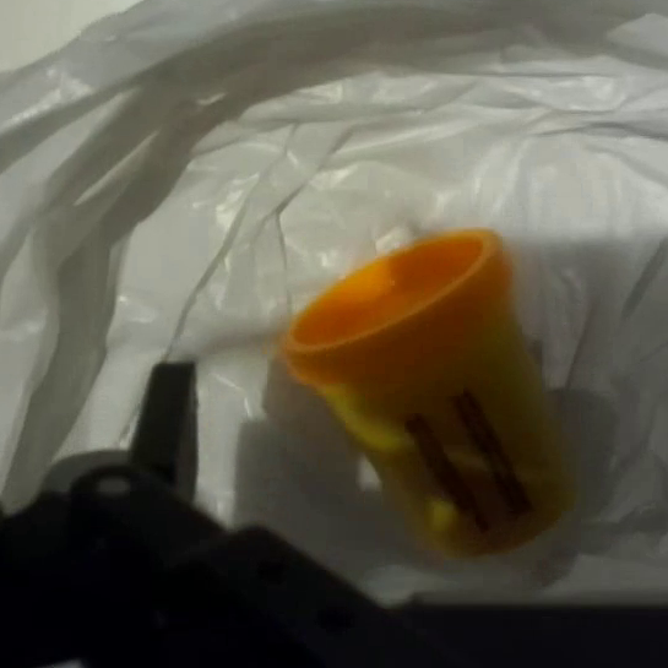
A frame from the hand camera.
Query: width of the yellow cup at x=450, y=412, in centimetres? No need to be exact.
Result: ~4cm
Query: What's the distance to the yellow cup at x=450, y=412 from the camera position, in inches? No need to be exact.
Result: ~7in
